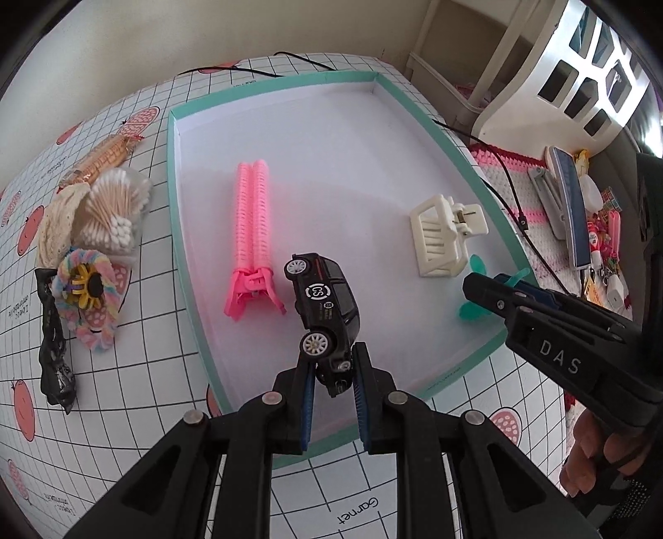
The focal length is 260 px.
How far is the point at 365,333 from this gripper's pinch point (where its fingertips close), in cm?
3.1

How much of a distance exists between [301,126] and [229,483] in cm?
24.8

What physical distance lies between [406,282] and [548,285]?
0.182 meters

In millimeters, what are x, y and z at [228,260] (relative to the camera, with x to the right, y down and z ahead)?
(-65, -16, 155)

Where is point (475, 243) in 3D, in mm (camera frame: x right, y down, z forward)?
(121, -35, 184)

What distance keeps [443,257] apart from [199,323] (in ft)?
0.488

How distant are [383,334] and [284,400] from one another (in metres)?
0.090

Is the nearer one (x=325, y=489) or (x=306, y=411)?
(x=306, y=411)

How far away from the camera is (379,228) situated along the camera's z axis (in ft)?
0.574

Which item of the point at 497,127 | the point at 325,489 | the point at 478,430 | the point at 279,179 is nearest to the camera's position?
the point at 478,430

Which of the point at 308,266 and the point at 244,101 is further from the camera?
the point at 244,101

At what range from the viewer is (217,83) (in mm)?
226

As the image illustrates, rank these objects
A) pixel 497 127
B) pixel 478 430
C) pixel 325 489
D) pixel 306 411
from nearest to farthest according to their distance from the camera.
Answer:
1. pixel 478 430
2. pixel 306 411
3. pixel 325 489
4. pixel 497 127

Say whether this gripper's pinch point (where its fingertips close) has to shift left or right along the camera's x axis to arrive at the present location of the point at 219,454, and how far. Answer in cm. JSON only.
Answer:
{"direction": "left", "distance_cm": 3.6}

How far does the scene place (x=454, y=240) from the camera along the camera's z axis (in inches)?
5.43

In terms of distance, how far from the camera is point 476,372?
6.09 inches

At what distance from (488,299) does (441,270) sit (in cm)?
4.1

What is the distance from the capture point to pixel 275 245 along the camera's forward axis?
161mm

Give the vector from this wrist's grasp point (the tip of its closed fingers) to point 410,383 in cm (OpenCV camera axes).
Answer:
(5.1, 2.7, 1.5)

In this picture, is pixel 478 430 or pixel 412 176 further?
pixel 412 176

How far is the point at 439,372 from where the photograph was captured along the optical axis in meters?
0.149

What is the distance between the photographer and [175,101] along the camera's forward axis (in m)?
0.210

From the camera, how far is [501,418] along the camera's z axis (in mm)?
145

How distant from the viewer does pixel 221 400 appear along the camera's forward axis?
0.109 m

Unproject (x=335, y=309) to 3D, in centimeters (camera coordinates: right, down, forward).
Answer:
(0.2, 1.1, 11.0)

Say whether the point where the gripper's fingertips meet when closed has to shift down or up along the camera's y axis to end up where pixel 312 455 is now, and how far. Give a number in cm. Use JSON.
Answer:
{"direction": "down", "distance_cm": 4.8}

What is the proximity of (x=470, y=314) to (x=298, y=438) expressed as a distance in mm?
143
